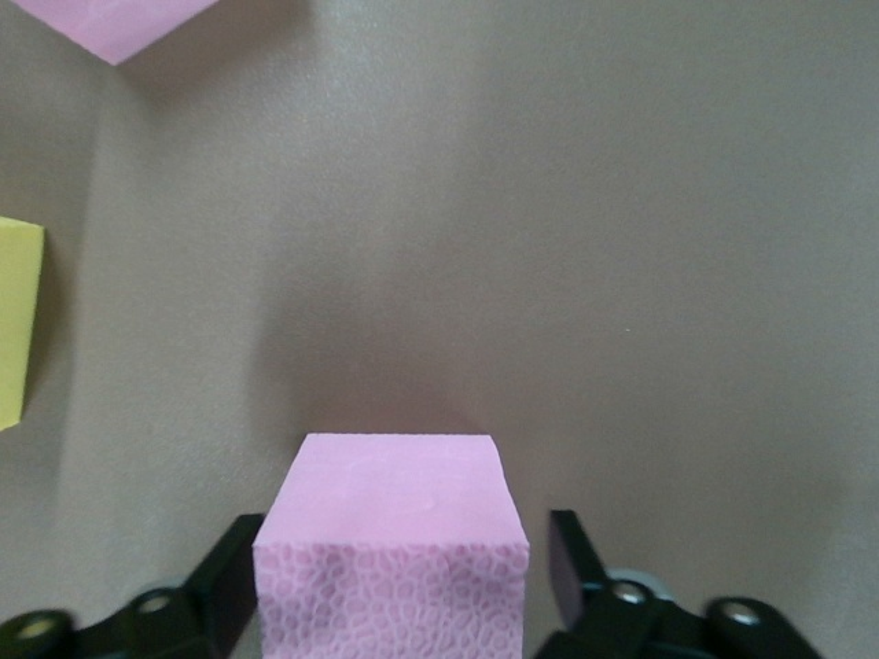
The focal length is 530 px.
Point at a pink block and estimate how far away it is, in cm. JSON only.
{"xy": [392, 545], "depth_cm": 10.9}
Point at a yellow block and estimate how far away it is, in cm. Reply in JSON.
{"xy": [19, 236], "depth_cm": 14.6}
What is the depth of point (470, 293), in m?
0.165
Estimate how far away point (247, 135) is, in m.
0.154
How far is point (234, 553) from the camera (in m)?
0.128
